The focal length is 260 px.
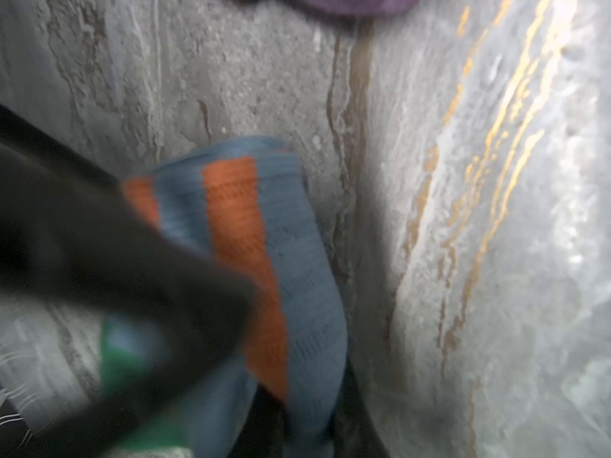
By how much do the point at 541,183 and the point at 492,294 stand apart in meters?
0.030

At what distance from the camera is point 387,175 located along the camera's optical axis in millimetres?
72

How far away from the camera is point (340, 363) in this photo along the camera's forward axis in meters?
0.072

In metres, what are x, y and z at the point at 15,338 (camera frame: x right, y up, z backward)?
(-0.326, -0.115, -0.304)

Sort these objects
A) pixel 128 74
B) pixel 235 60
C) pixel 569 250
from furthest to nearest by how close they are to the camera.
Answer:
1. pixel 128 74
2. pixel 235 60
3. pixel 569 250

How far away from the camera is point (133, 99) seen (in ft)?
0.346

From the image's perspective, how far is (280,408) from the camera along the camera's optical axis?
0.071m

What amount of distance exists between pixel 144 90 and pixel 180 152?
2.6cm

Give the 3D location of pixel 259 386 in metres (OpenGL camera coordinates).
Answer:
(-0.013, -0.042, -0.076)

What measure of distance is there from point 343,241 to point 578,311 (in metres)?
0.062

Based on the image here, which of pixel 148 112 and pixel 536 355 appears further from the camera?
pixel 148 112

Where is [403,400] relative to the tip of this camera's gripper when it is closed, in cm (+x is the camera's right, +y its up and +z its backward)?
(3.5, -1.3, 0.0)

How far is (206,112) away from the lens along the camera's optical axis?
9.2 centimetres

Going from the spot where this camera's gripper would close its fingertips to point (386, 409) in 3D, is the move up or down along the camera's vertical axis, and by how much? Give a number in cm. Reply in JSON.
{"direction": "down", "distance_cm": 1.9}

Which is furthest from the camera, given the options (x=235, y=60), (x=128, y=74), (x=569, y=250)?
(x=128, y=74)

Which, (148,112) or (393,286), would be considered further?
(148,112)

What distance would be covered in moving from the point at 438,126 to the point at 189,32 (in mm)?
85

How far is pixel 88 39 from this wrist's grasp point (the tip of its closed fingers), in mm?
151

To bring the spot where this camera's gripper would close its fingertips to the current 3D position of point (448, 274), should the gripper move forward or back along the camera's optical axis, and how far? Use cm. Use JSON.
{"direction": "back", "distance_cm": 2.2}

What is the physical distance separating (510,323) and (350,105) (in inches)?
2.85

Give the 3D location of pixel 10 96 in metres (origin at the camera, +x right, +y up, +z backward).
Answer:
(-0.167, 0.070, -0.146)

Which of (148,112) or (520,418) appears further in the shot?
(148,112)

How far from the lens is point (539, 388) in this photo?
0.074 m

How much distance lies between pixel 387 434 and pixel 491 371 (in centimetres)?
5.1

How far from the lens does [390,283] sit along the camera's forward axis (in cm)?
8.3

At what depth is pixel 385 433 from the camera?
0.348 ft

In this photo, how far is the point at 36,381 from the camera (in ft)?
1.063
